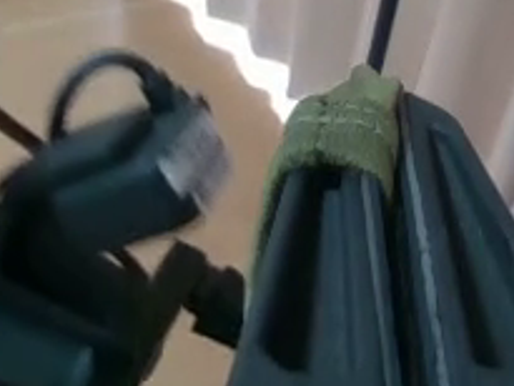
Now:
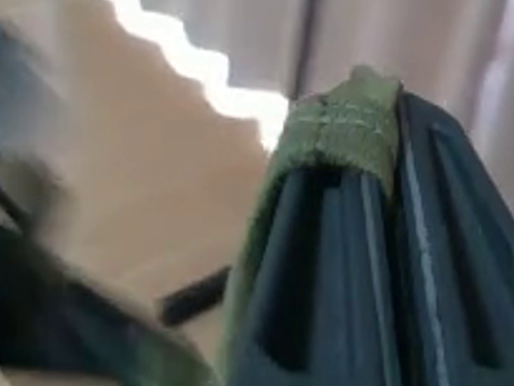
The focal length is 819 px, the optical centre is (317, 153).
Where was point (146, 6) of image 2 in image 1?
[212, 13]
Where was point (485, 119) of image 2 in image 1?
out of view
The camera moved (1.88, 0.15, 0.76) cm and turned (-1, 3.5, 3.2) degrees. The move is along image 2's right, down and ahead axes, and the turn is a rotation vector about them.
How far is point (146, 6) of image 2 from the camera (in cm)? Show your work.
In image 1: (212, 13)
Lens distortion: small
Without the rotation = (212, 13) rotated by (1, -3.5, -3.2) degrees = (152, 4)
Parallax in x = 152 - 146 = 6 px, too small to triangulate
Estimated depth: about 156.9 cm
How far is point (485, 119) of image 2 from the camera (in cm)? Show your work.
In image 1: out of view, so can't triangulate
Estimated depth: about 103.7 cm
